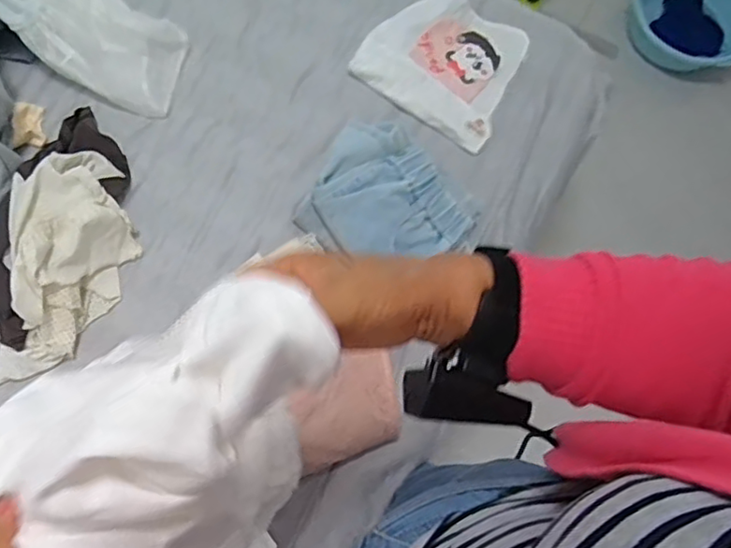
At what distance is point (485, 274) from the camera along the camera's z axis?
363 mm

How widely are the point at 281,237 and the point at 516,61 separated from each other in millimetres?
457

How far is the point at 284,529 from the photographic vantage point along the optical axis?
0.724 metres

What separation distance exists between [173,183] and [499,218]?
470mm

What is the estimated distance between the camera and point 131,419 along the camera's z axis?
28.5 cm

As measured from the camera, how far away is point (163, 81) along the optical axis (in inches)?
33.81

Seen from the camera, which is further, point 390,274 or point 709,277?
point 709,277

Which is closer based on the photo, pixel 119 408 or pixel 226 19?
pixel 119 408

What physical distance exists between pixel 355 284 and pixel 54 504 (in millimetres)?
204

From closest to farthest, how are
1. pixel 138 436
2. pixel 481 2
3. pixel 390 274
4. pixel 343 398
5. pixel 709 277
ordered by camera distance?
pixel 138 436 < pixel 390 274 < pixel 709 277 < pixel 343 398 < pixel 481 2

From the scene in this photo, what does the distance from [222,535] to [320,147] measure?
23.04 inches

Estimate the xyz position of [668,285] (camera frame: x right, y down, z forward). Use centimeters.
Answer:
(16.4, 0.8, 38.2)

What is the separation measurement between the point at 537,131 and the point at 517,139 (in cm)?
3.4

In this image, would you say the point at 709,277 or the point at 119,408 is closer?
the point at 119,408

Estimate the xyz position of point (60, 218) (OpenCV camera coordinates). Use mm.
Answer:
(-377, -70, 697)

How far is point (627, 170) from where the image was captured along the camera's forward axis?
175.6 centimetres

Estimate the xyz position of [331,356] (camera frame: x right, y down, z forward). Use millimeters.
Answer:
(-18, 41, 298)

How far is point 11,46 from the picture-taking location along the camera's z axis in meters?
0.805

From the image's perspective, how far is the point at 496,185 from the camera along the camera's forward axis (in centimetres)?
93.2

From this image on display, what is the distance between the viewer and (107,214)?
28.60 inches

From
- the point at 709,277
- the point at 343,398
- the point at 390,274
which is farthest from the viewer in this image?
the point at 343,398

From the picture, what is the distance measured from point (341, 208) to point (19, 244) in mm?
402

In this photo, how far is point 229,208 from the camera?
2.728 ft
